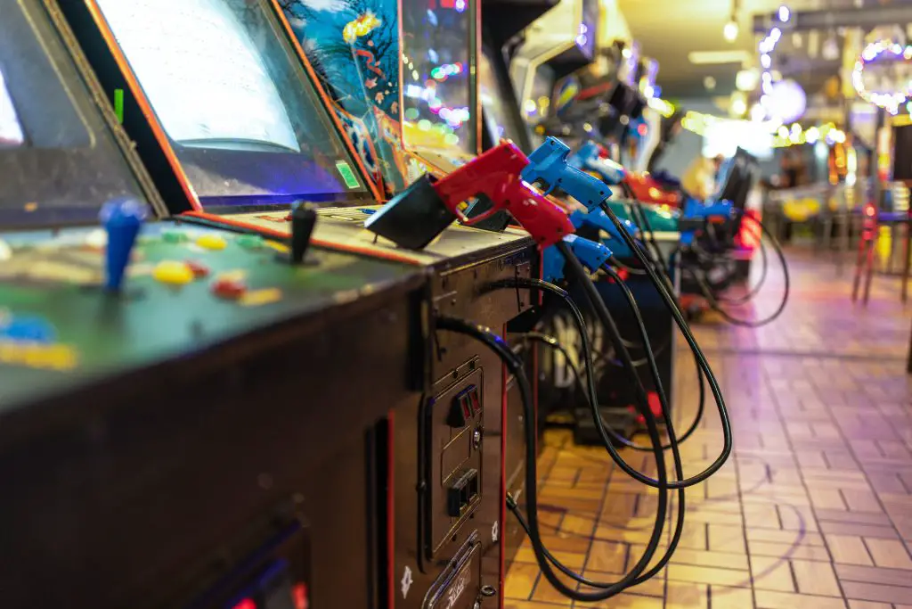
Give me the depth of the blue light gun at [564, 175]. Give it in centimetres. Round it.
=> Roughly 201cm from the viewpoint.
So how much further back is pixel [735, 523] than pixel [6, 471], then in centimetres? Round it.
=> About 162cm.
Need depth of the black joystick at [301, 230] from the camera. Give it in centimetres. Round it.
=> The black joystick at [301, 230] sits about 144cm away.
Which of these is closer to the viewer: pixel [147, 12] or pixel [378, 5]?
=> Should be pixel [147, 12].
